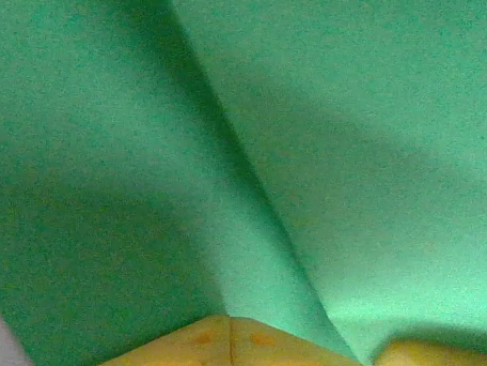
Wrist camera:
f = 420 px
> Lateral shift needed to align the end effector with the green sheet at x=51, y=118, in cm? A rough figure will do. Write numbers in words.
left: three centimetres
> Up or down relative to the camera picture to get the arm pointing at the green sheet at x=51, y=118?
up
